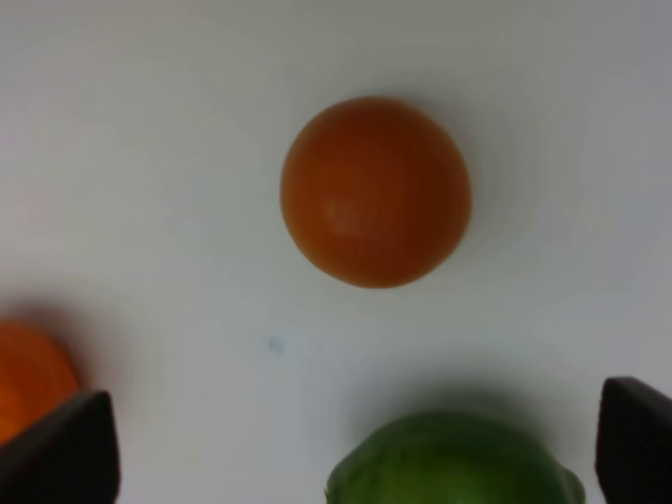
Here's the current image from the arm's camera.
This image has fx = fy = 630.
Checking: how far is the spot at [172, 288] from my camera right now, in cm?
Around 26.3 cm.
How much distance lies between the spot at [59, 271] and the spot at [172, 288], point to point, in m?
Around 0.050 m.
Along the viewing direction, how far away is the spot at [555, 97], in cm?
Around 23.0 cm.
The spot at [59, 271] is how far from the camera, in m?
Around 0.269 m.
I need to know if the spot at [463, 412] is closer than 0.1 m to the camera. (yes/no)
No.
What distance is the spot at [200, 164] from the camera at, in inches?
Around 10.0 in.
